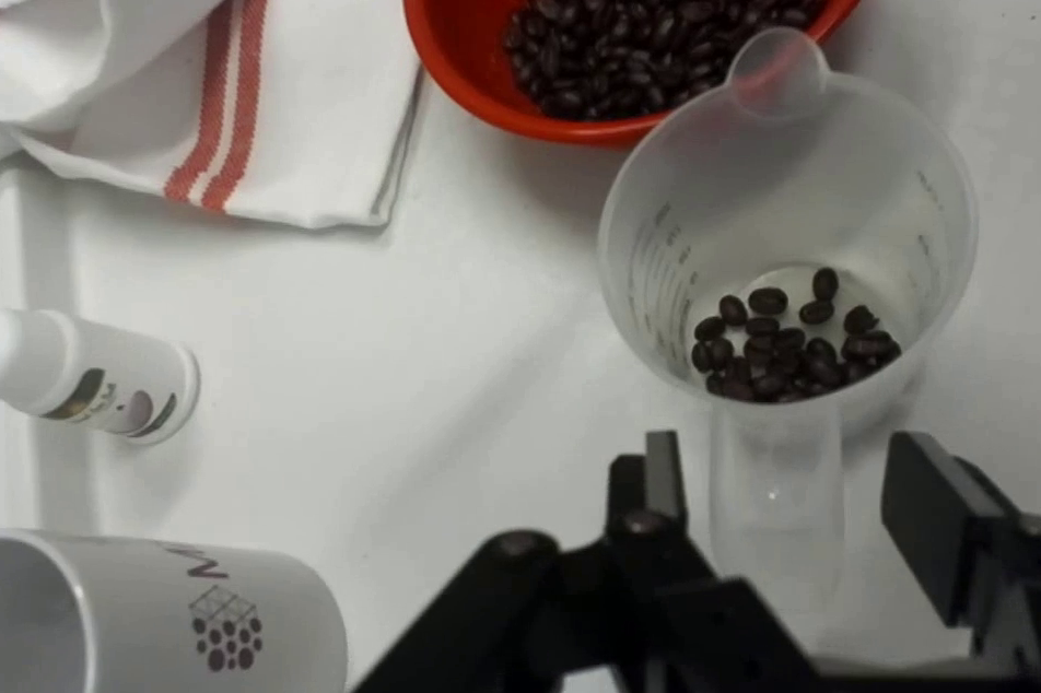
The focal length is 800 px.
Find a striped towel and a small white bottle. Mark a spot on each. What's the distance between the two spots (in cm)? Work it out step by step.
Striped towel: at (285, 143), depth ~ 33.0 cm
Small white bottle: at (116, 378), depth ~ 29.3 cm
Offset in the image plane ~ 10.8 cm
Depth offset = 33.0 - 29.3 = 3.7 cm
Total distance = sqrt(offset in the image plane**2 + depth offset**2) = sqrt(10.8**2 + 3.7**2) = 11.4 cm
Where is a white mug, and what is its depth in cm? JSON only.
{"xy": [231, 622], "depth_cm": 22.7}
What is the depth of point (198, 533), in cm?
31.0
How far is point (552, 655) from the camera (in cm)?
11.7
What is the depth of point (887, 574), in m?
0.24
